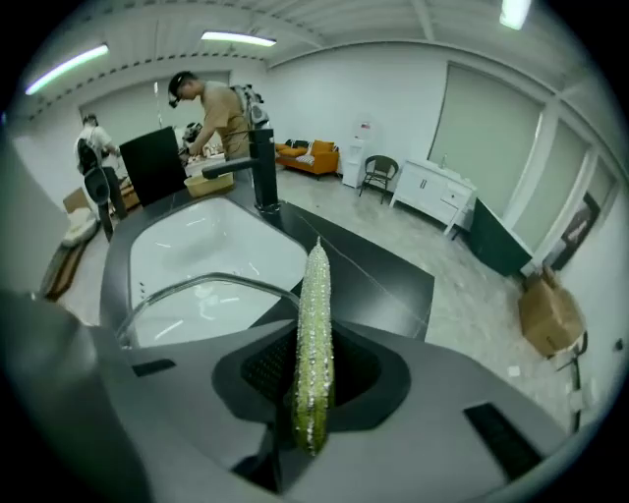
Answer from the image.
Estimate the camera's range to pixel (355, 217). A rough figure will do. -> approximately 186cm
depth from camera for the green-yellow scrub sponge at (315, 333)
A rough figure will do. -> approximately 8cm
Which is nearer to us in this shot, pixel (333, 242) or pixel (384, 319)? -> pixel (384, 319)
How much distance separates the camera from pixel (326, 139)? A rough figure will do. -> approximately 276cm
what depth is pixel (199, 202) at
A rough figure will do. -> approximately 40cm
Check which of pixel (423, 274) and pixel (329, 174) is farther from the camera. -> pixel (329, 174)
